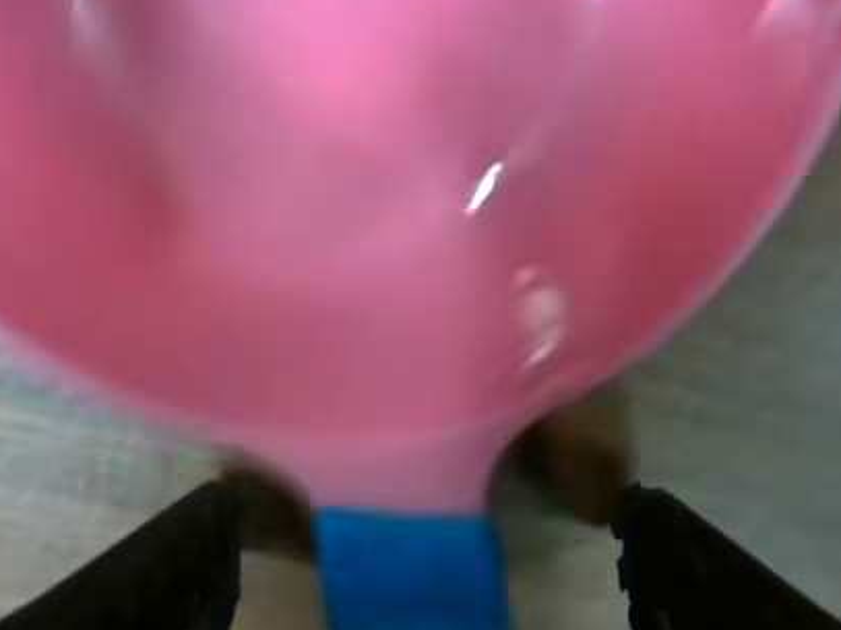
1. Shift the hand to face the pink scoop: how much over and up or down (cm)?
left 1.2 cm / up 4.8 cm
